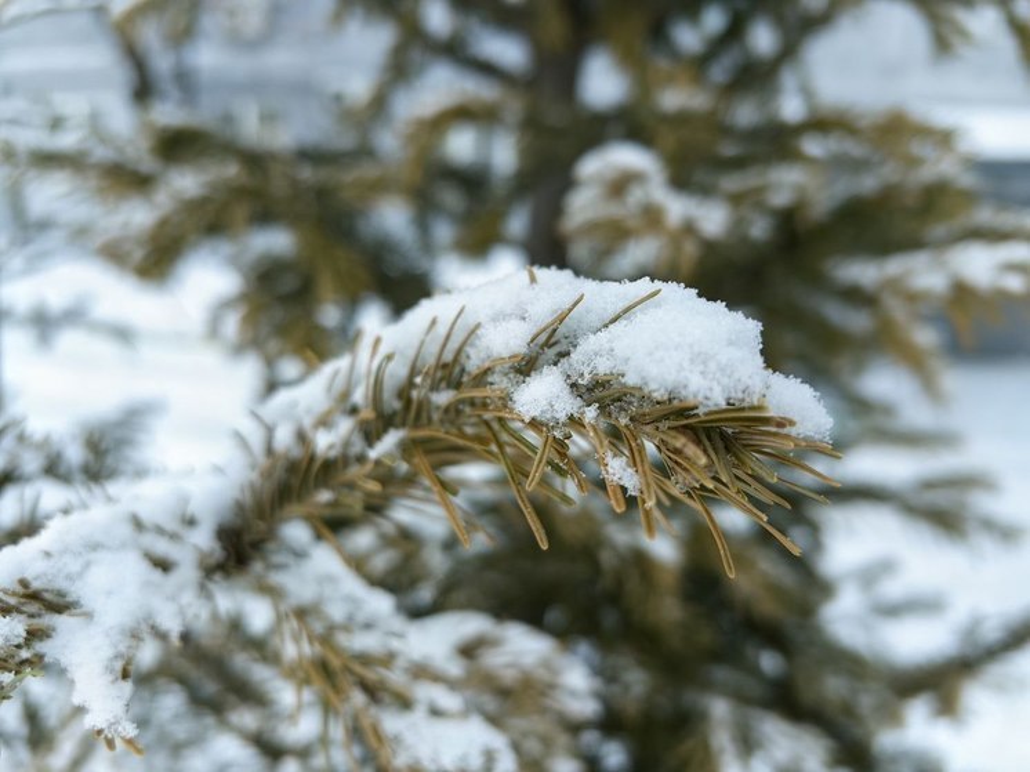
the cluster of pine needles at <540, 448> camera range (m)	0.19
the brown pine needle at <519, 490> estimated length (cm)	2
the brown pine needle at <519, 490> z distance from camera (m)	0.19
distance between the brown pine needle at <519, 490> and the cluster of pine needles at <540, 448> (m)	0.01
